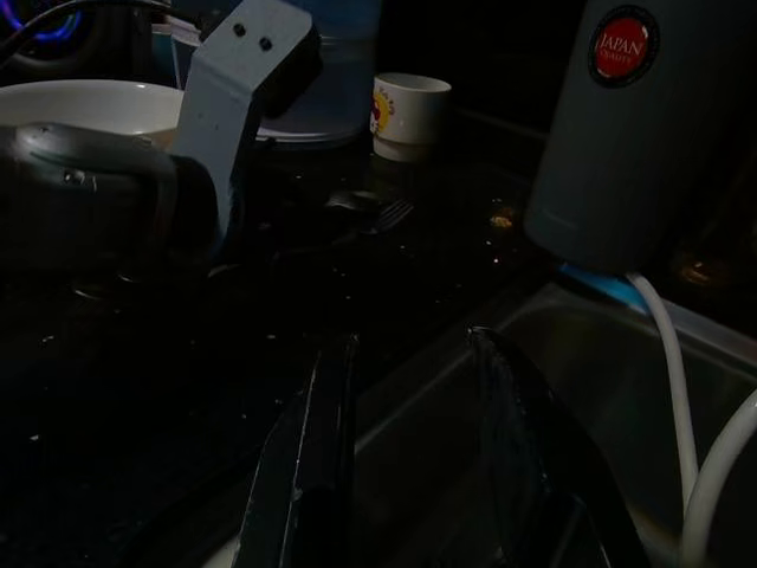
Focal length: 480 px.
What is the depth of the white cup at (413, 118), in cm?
53.5
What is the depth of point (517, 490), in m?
0.072
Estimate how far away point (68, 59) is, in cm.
50.7
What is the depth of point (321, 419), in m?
0.078
